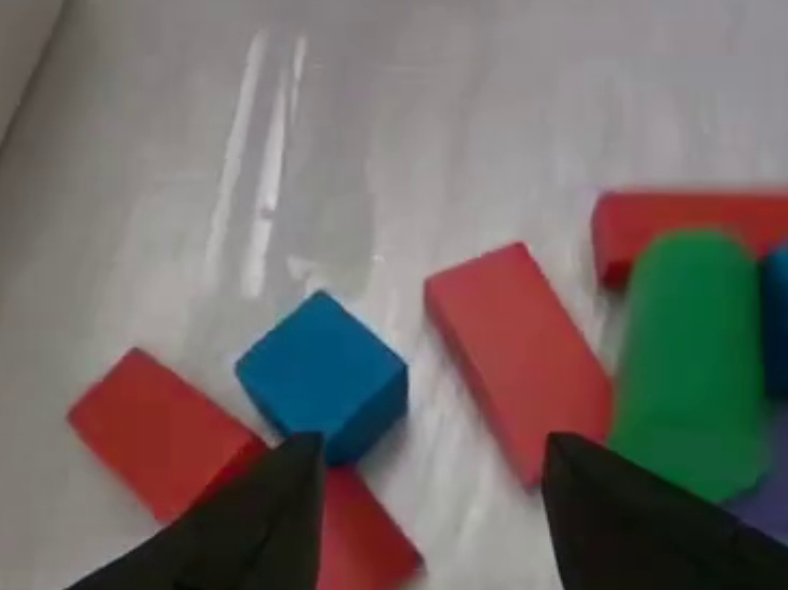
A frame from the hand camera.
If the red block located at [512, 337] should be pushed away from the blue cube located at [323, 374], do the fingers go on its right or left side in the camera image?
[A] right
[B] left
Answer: B
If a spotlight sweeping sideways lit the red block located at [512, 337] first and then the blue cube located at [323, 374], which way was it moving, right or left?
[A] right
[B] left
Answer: B
